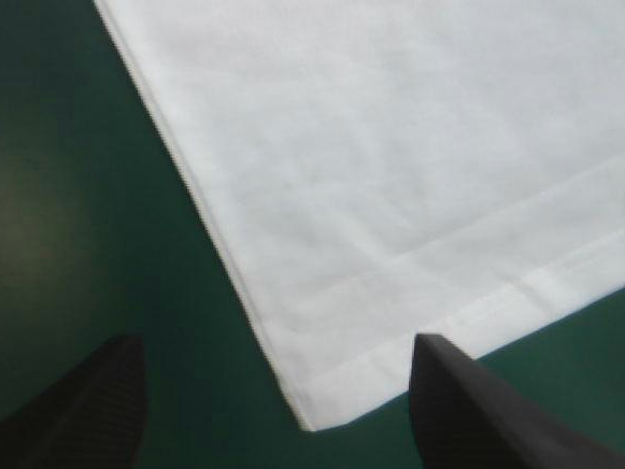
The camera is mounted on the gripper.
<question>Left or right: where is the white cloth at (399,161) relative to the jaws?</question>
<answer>right</answer>
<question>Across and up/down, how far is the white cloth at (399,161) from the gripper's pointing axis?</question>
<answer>right by 0.045 meters, then up by 0.026 meters</answer>
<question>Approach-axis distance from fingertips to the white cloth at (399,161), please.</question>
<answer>about 0.092 meters</answer>
